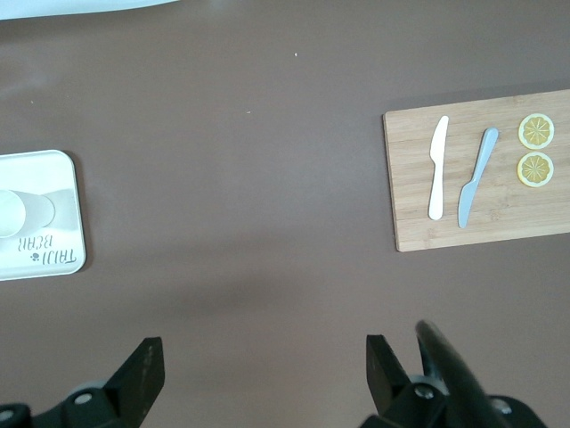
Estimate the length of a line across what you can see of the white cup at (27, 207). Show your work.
Actual size ≈ 6.7 cm
Endpoints: (27, 193), (27, 234)
Size in pixels = 234 - 193 = 41 px
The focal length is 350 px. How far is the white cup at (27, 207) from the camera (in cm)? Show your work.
Distance from the camera = focal length · actual size / size in pixels = 350 · 6.7 / 41 = 57.2 cm
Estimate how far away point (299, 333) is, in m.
0.611
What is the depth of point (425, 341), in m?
0.133
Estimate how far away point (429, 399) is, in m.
0.100
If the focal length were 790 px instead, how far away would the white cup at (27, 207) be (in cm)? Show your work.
Distance from the camera = focal length · actual size / size in pixels = 790 · 6.7 / 41 = 129.1 cm
